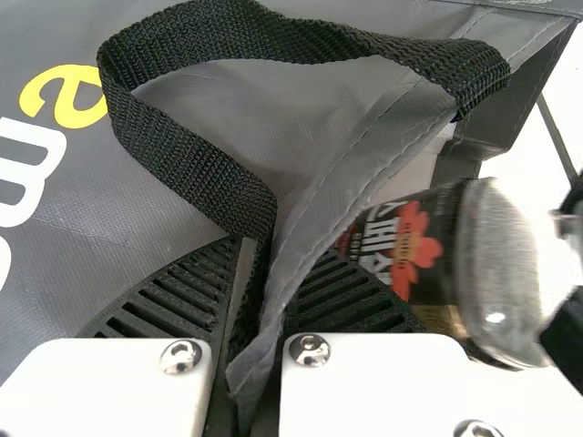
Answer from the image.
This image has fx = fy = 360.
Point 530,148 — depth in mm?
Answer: 447 millimetres
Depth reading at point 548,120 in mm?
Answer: 470 millimetres
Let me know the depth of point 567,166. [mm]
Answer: 448 millimetres
